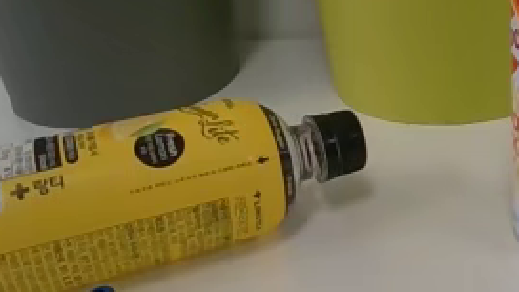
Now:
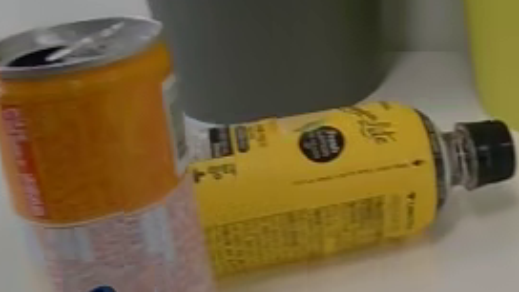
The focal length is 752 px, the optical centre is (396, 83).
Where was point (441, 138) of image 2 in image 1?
[288, 132]
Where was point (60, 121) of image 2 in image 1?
out of view
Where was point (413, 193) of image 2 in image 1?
[258, 193]
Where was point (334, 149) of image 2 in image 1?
[173, 153]
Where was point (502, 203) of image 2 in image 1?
[357, 193]
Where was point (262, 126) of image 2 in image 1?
[93, 133]
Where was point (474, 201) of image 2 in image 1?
[327, 193]
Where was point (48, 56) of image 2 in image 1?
out of view
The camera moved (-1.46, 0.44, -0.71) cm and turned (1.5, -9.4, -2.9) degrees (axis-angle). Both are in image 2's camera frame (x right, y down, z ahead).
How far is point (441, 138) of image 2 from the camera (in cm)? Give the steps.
Same point in image 1: (288, 132)
Lens distortion: small
With the camera's turn undone = (288, 132) rotated by (-1.5, 9.4, 2.9) degrees = (409, 149)
Shift in x = 409 - 441 = -32 px
Pixels from centre = 409 - 396 = 13 px
Depth = (focal length * move right - pixels from centre * move ahead) / shift = (752 * (-1.46) - 13 * (-0.71)) / (-32) = (-1097.92 - (-9.23)) / (-32) = -1088.69 / (-32) = 34.0 cm
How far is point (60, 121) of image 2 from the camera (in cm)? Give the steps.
Same point in image 1: out of view, so can't triangulate
Depth ~ 19.8 cm
